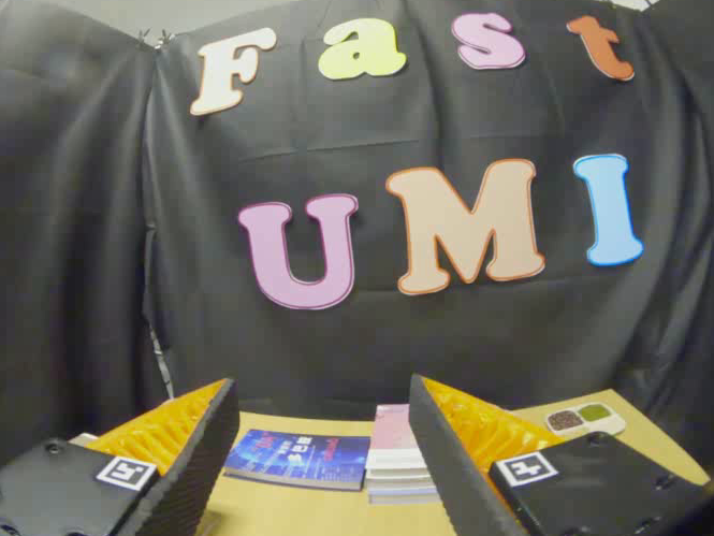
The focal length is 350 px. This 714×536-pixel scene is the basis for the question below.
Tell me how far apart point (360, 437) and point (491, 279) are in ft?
1.637

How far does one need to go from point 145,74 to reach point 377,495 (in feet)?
4.743

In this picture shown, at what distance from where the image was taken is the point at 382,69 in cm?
80.3

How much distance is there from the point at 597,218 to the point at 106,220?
1318 mm

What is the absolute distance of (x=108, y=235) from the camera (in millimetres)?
798

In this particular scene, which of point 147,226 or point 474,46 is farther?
point 147,226

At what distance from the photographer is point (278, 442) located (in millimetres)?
614

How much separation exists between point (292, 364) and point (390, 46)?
3.380 ft

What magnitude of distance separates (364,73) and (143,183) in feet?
2.450

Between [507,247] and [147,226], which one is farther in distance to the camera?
[147,226]

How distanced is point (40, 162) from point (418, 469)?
42.18 inches

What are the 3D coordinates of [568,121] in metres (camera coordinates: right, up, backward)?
(0.577, 0.431, -0.743)

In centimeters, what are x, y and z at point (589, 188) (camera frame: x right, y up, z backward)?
(60.9, 22.1, -74.8)

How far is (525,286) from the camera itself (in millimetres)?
790

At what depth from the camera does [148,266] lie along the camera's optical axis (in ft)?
2.943

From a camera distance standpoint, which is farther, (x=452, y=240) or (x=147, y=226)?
(x=147, y=226)

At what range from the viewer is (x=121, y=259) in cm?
82.4

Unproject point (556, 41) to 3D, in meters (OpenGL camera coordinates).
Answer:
(0.629, 0.762, -0.716)

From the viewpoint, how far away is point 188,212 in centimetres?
88.4

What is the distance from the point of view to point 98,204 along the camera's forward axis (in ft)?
2.478

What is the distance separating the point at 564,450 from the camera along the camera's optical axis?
7.1cm
